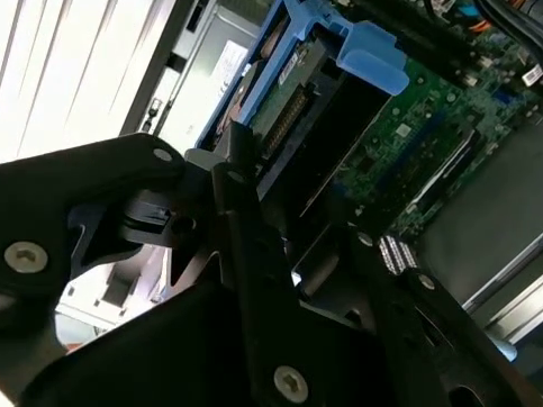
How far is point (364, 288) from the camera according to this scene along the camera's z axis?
3.95 inches

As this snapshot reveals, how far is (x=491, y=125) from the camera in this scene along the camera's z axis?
0.483 metres

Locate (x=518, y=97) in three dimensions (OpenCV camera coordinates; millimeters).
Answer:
(251, -108, 466)

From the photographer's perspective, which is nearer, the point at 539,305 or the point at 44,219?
the point at 44,219

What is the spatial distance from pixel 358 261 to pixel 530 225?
0.355 metres

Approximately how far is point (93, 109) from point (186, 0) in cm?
25.3

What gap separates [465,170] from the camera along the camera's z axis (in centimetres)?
51.0

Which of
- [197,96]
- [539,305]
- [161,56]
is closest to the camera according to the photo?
[161,56]

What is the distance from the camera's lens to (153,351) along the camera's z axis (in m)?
0.067

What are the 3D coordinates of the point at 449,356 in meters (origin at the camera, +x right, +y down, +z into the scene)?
(0.040, 0.035, 0.103)

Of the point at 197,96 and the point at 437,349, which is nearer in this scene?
the point at 437,349

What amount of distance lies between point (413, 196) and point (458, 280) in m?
0.094

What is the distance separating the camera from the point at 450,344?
10.5cm

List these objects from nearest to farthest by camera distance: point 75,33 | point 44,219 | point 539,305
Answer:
point 44,219 → point 75,33 → point 539,305

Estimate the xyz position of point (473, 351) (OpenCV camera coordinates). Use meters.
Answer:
(0.045, 0.033, 0.102)

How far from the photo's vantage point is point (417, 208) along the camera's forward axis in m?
0.532

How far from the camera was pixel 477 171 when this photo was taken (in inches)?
20.13

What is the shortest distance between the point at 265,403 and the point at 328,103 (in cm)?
8.8

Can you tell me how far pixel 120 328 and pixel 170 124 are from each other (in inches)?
10.69

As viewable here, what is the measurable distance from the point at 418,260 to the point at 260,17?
354mm

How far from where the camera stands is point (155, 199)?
0.104 m

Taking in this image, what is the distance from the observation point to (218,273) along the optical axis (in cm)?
9.1

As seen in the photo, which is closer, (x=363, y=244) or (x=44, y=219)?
(x=44, y=219)
